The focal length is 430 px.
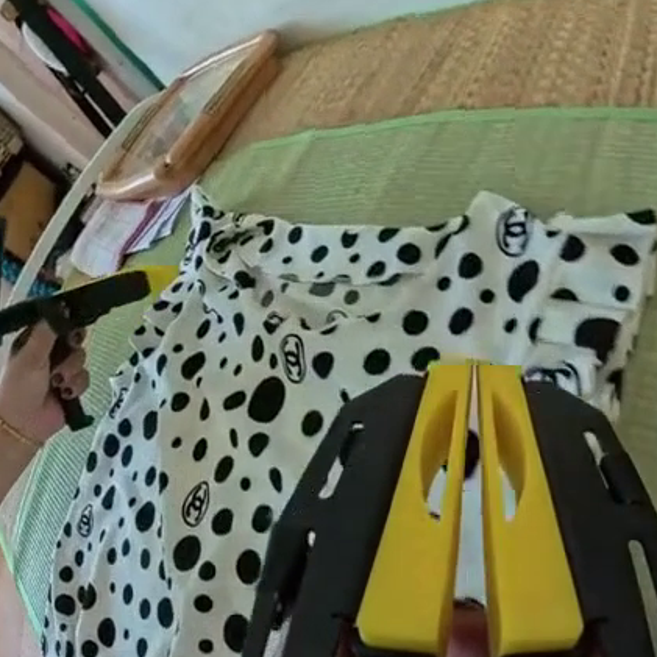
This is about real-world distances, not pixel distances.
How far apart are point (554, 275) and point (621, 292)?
1.70 inches

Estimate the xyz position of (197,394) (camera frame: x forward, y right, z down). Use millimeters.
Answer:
(420, -128, 59)

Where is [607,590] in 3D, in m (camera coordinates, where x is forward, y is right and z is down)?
(0.049, 0.041, 0.041)

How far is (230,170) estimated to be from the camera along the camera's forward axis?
62.6cm

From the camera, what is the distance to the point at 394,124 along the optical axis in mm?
442

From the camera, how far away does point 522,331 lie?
0.804ft

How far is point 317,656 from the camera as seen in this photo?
0.054 metres

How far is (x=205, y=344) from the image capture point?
0.449m

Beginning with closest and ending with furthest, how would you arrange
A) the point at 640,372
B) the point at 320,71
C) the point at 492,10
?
the point at 640,372
the point at 492,10
the point at 320,71

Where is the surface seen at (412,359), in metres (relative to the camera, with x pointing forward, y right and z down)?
(0.287, 0.056, 0.021)

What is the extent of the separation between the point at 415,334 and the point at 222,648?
0.280 metres

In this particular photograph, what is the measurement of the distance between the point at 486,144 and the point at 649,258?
189mm

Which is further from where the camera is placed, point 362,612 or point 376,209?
point 376,209

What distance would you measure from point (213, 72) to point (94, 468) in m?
0.729

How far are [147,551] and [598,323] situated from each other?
16.78 inches

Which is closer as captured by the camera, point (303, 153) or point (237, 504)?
point (237, 504)

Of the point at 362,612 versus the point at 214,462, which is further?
the point at 214,462

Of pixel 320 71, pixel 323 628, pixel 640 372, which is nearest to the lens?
pixel 323 628

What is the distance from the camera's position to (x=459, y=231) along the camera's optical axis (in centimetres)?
30.4

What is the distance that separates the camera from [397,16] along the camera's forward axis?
0.594 meters

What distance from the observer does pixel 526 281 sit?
0.836 feet

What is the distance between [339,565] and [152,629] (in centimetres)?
38.8

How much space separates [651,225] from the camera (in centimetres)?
21.1
